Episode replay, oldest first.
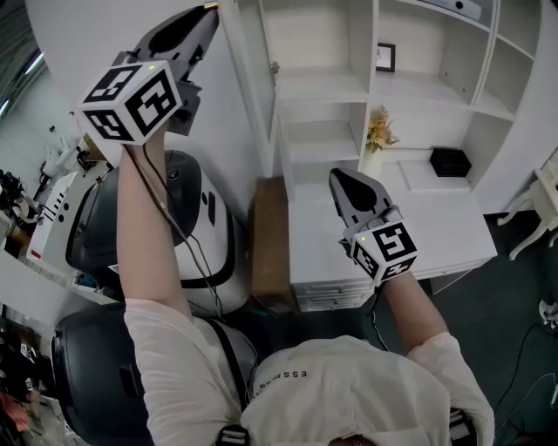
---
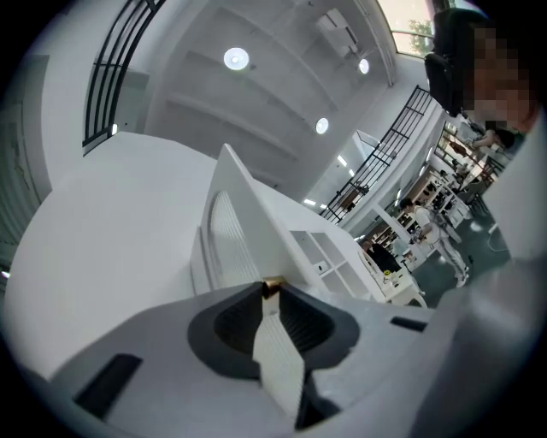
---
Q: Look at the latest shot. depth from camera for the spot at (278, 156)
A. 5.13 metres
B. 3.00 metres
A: A
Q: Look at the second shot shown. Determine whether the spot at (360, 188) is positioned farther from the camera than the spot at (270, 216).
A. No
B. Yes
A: B
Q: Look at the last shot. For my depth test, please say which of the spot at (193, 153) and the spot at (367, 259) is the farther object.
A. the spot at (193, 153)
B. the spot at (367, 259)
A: B
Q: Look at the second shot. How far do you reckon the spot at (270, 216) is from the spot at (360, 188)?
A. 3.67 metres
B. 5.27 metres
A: B
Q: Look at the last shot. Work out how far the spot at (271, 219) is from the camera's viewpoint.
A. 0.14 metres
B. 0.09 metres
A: A
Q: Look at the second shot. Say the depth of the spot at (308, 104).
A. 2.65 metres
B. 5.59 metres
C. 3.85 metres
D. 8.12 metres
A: C
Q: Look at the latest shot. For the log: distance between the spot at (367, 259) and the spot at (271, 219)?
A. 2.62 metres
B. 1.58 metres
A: A
